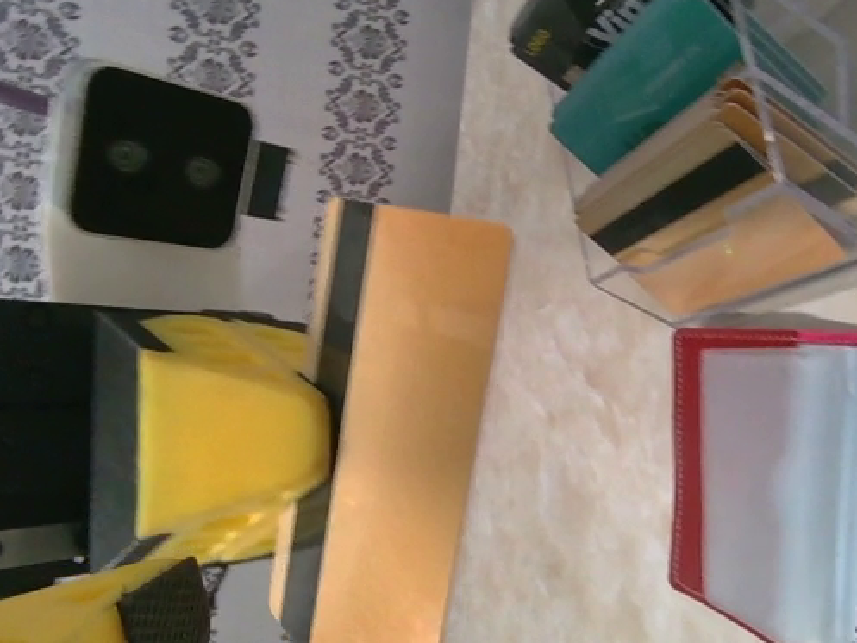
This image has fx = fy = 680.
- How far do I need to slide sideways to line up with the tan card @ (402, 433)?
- Left 0.8 in
